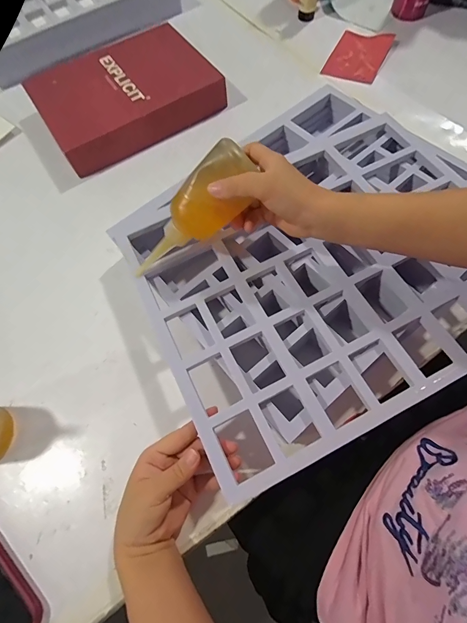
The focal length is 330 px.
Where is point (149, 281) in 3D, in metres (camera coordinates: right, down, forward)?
(-0.103, -0.037, 0.402)

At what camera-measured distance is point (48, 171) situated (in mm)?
566

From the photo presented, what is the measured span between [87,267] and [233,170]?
1.100ft

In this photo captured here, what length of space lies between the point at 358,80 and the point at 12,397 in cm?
76.2

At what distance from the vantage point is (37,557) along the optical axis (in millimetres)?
336

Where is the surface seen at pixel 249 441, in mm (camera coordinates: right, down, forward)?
(18, 148, 371)

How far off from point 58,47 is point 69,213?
16.50 inches

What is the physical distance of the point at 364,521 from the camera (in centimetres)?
35.3

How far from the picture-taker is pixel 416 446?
35.7cm

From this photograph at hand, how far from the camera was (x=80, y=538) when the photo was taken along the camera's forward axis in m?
0.339

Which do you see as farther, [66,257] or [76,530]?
[66,257]

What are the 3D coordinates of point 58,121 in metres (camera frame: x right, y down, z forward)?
(-0.287, -0.312, 0.537)

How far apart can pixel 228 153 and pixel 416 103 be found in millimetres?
470

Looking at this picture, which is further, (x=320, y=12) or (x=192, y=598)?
(x=320, y=12)

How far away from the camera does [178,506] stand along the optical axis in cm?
32.9

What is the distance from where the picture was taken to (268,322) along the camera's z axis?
352 millimetres

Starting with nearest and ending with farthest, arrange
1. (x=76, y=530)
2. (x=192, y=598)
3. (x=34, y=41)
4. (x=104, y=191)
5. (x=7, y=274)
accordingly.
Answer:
1. (x=192, y=598)
2. (x=76, y=530)
3. (x=7, y=274)
4. (x=104, y=191)
5. (x=34, y=41)

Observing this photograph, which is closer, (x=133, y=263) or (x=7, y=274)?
(x=133, y=263)

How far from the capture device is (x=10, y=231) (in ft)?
1.749

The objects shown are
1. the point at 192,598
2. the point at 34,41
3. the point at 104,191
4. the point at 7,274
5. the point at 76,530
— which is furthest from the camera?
the point at 34,41

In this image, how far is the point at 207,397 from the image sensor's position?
392 millimetres

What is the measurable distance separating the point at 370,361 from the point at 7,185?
0.637 metres

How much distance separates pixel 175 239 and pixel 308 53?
1.896 feet
